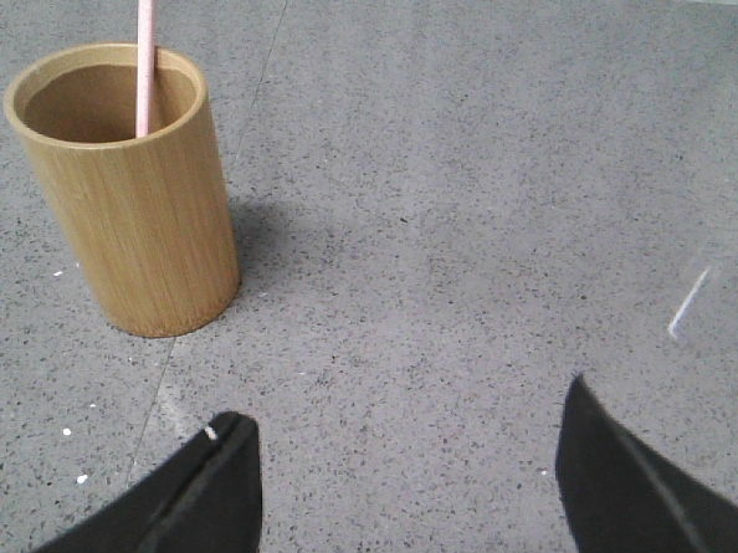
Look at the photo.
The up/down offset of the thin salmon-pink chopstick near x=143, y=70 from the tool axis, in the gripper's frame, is 6.3 cm up.
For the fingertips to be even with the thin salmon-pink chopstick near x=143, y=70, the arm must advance 20.4 cm.
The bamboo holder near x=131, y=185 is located 19.5 cm from the end effector's fingertips.
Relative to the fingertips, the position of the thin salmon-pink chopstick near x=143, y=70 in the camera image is higher.
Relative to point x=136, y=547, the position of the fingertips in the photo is higher.
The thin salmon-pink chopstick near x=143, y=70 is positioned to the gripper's left.
